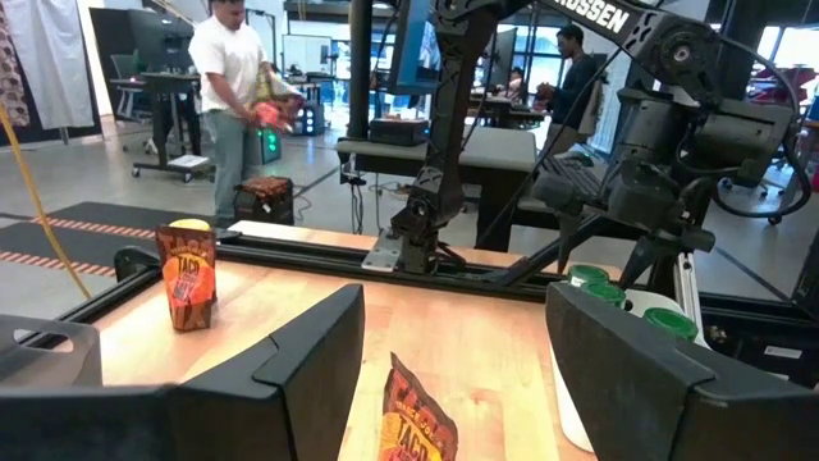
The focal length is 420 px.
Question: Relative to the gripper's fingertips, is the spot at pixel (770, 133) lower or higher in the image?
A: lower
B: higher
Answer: B

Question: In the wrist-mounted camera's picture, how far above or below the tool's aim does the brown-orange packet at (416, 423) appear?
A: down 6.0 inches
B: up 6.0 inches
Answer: A

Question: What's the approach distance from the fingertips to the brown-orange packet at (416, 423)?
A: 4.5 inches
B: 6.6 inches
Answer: A

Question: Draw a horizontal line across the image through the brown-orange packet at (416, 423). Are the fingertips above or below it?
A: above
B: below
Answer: A

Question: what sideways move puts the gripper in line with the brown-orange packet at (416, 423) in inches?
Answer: Left 0.3 inches.

